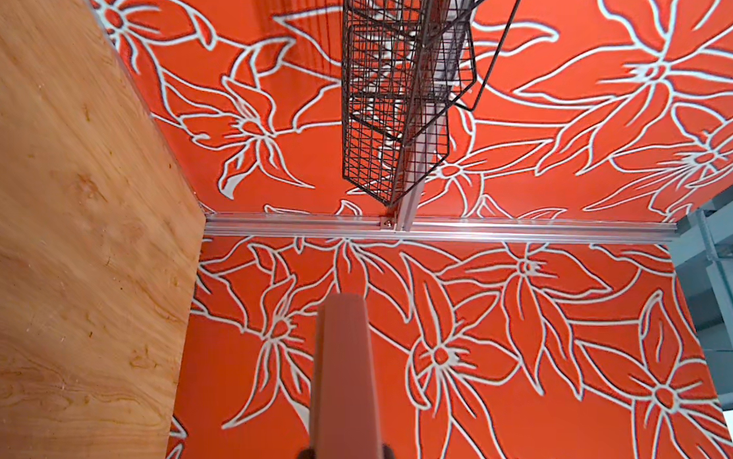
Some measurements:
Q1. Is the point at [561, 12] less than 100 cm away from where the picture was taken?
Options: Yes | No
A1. Yes

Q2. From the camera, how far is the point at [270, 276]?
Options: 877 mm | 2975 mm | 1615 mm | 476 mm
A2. 877 mm

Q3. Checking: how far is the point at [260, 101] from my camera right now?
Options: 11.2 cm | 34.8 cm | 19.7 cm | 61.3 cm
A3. 61.3 cm

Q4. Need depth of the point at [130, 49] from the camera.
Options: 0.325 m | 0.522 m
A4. 0.522 m

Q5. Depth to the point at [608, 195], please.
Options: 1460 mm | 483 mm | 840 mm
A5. 840 mm

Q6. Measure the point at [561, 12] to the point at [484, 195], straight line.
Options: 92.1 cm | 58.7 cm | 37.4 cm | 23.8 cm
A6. 37.4 cm

